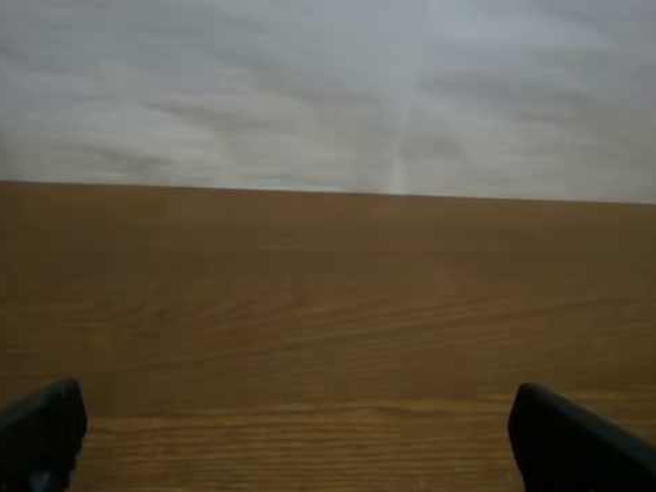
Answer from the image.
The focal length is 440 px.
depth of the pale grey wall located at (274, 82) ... 56.2 centimeters
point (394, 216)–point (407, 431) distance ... 34.9 centimeters
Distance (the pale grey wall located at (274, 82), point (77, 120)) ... 25.3 centimeters
